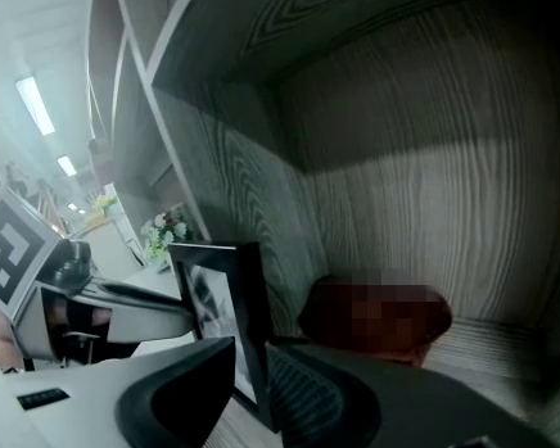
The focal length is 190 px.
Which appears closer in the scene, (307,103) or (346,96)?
(346,96)

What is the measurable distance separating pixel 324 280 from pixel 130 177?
0.65 meters

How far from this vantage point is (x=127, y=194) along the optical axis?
545 millimetres

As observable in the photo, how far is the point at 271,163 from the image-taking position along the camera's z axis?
0.18m

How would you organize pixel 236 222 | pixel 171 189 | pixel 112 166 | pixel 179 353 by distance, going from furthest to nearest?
pixel 171 189 → pixel 112 166 → pixel 236 222 → pixel 179 353

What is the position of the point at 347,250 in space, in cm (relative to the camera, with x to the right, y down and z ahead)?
(7.7, 3.0, 21.8)

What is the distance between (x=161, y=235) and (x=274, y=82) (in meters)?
0.39

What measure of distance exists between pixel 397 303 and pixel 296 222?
0.13m

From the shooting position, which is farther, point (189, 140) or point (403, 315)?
point (403, 315)

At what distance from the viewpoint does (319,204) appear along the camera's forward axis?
0.22 metres

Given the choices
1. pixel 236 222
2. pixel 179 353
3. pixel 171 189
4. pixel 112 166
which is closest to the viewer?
pixel 179 353

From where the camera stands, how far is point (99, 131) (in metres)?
0.45

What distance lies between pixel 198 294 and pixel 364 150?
185 millimetres

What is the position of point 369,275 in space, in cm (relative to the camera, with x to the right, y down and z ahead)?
(10.2, 5.6, 20.9)

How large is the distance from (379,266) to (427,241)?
5.6 cm

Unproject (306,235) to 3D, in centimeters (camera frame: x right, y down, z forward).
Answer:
(2.9, 1.3, 21.6)

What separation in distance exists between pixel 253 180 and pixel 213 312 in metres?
0.11

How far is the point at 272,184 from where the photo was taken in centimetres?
18.1

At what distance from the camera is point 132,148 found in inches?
12.70

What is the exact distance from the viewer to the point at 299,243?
0.681ft

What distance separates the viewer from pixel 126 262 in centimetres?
133.0

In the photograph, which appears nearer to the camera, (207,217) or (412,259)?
(207,217)

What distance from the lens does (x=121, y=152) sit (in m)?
0.31
